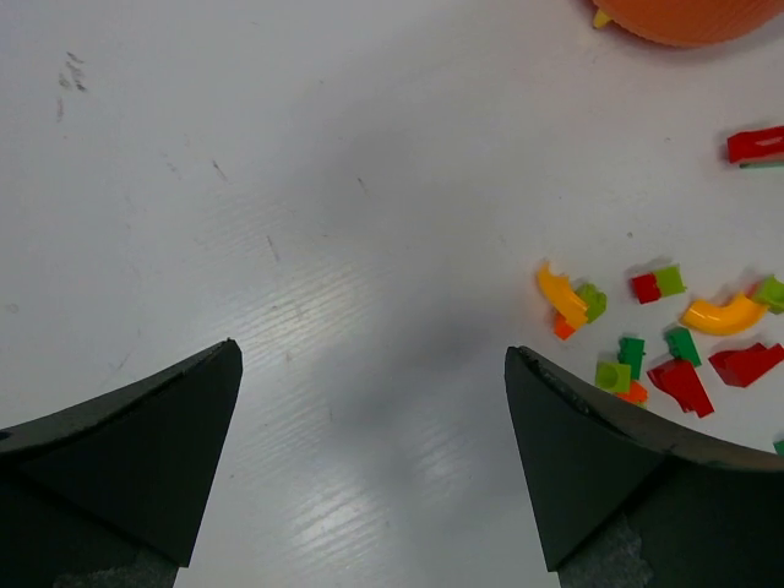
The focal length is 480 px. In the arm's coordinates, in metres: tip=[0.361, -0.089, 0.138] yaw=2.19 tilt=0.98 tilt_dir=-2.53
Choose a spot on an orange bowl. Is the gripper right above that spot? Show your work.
Orange bowl: pixel (681, 23)
Spot straight below the gripper: (379, 348)
Offset right in the image ~ 0.166 m
Offset up in the image ~ 0.183 m
Image right, in the arm's axes = (cos(yaw), sin(yaw)) = (cos(2.19), sin(2.19)) = (-0.580, 0.814)
Image up, in the arm's axes = (-sin(yaw), cos(yaw)) = (-0.814, -0.580)
Move = offset right * image right + offset up * image up = 0.166 * (-0.580, 0.814) + 0.183 * (-0.814, -0.580) = (-0.245, 0.029) m
Target = tip + move = (0.361, -0.089) + (-0.245, 0.029) = (0.116, -0.060) m
Distance to move = sqrt((-0.245)**2 + 0.029**2) = 0.247 m
Lined up (within 0.02 m)? 0.247 >= 0.02, so no
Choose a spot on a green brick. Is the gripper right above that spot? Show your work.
Green brick: pixel (681, 346)
Spot straight below the gripper: (379, 348)
Offset right in the image ~ 0.173 m
Offset up in the image ~ 0.003 m
Image right, in the arm's axes = (cos(yaw), sin(yaw)) = (cos(2.19), sin(2.19)) = (-0.580, 0.814)
Image up, in the arm's axes = (-sin(yaw), cos(yaw)) = (-0.814, -0.580)
Move = offset right * image right + offset up * image up = 0.173 * (-0.580, 0.814) + 0.003 * (-0.814, -0.580) = (-0.103, 0.139) m
Target = tip + move = (0.361, -0.089) + (-0.103, 0.139) = (0.258, 0.050) m
Distance to move = sqrt((-0.103)**2 + 0.139**2) = 0.173 m
Lined up (within 0.02 m)? 0.173 >= 0.02, so no
